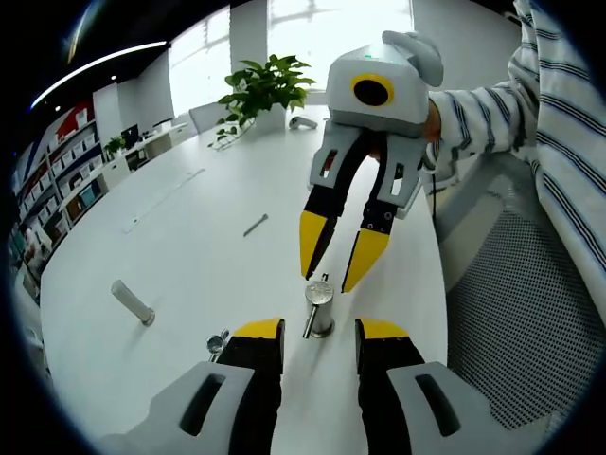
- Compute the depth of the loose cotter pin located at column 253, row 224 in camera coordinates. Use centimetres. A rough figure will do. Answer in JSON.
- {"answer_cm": 29}
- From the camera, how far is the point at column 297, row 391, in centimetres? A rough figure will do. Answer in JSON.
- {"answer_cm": 13}
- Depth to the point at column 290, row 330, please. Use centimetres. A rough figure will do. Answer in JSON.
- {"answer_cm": 17}
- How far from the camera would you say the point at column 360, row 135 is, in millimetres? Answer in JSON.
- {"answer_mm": 145}
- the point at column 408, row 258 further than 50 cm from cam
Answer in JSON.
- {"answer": false}
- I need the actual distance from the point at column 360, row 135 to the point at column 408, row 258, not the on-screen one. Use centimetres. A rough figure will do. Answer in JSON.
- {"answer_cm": 16}
